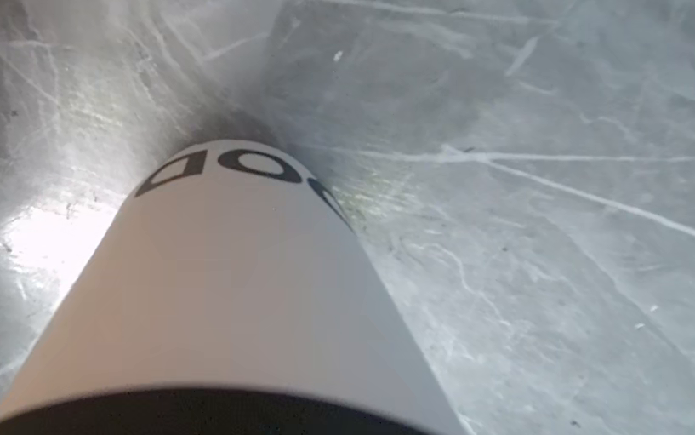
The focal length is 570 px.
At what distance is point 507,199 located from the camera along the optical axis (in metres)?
0.183

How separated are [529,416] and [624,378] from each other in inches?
1.23

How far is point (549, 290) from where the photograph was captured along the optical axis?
0.198 meters

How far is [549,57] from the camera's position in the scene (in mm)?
169

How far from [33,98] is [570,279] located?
0.553ft

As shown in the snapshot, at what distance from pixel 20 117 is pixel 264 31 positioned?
0.074 meters

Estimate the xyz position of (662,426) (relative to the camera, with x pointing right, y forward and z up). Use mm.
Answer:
(97, 225, -62)

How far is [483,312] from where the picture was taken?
0.648ft

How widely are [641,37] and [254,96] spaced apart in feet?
0.340

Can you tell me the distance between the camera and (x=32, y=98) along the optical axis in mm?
146

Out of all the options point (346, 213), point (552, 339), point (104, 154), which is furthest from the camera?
point (552, 339)

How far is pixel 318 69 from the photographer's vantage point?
0.519 feet

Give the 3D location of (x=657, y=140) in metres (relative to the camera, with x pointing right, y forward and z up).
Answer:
(0.083, 0.184, 0.022)

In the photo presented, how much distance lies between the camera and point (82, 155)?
0.155 metres

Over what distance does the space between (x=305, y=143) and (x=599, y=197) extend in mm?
86

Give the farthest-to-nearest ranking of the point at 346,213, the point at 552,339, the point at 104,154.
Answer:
the point at 552,339, the point at 346,213, the point at 104,154

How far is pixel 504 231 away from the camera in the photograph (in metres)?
0.188

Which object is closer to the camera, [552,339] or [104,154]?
[104,154]

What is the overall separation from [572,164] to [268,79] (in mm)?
90

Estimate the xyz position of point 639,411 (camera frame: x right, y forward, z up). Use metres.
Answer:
(0.090, 0.221, -0.057)

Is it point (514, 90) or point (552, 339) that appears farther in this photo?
point (552, 339)

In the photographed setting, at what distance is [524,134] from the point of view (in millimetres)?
177
